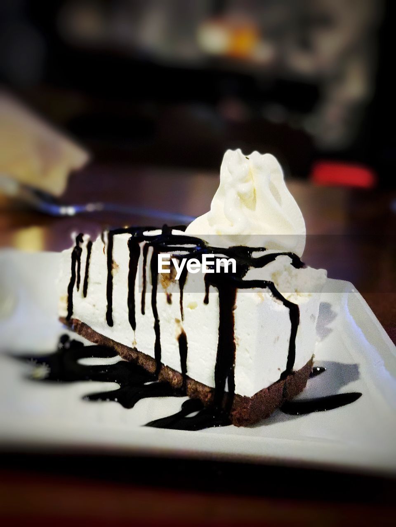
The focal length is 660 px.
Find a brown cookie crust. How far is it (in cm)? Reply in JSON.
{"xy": [203, 391], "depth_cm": 26.7}
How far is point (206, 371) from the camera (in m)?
0.267
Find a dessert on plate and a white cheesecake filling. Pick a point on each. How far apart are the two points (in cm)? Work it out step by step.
Dessert on plate: at (206, 295), depth ~ 25.9 cm
White cheesecake filling: at (200, 315), depth ~ 26.5 cm
Offset in the image plane ~ 0.9 cm
Depth offset = 26.5 - 25.9 = 0.6 cm
Straight-line distance = sqrt(offset in the image plane**2 + depth offset**2) = sqrt(0.9**2 + 0.6**2) = 1.1 cm
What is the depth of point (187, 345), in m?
0.273
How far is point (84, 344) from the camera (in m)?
0.311
